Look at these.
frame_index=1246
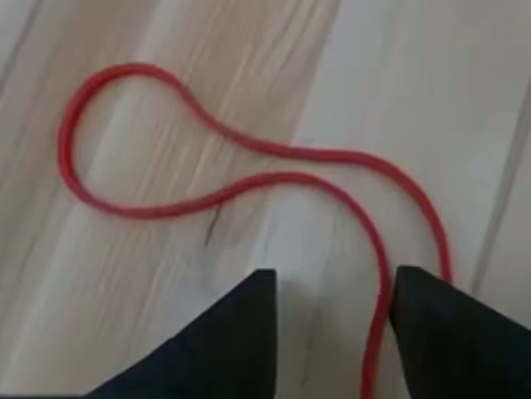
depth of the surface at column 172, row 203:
11.0 centimetres
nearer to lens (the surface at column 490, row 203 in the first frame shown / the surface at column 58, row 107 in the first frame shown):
the surface at column 490, row 203 in the first frame shown
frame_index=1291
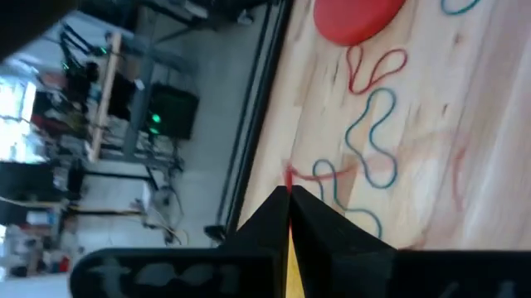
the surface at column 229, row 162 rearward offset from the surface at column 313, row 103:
175.6 centimetres
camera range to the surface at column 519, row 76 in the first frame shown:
10.1 centimetres
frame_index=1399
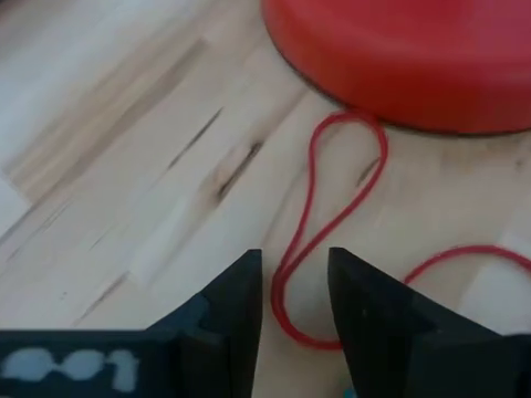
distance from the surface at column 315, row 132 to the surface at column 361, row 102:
1.7 centimetres
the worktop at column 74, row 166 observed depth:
12.0 centimetres
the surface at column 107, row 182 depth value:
11.7 centimetres
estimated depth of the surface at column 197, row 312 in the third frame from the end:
10.4 centimetres
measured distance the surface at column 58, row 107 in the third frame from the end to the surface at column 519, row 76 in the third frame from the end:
9.3 centimetres
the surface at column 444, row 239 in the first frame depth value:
9.7 centimetres
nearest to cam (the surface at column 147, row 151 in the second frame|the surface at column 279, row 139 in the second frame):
the surface at column 279, row 139 in the second frame
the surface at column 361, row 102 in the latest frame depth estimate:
11.2 centimetres
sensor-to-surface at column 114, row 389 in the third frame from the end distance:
6.5 centimetres
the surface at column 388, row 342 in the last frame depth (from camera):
6.7 centimetres
